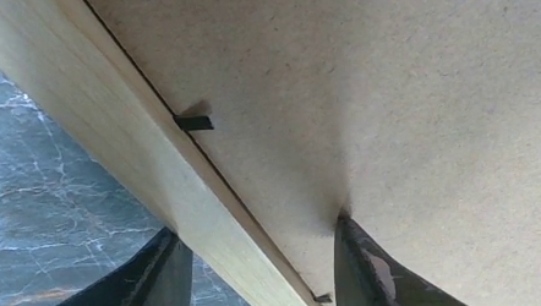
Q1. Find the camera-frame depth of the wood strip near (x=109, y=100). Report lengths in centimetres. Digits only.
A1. 10.6

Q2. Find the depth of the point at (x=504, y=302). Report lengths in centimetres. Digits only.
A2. 21.5

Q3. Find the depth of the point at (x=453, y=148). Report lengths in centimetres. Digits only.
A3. 13.5

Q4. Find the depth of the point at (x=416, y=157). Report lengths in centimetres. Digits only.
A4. 13.5

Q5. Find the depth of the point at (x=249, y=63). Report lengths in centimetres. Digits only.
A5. 10.6

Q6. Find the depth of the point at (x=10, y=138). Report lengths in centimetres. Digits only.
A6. 11.4

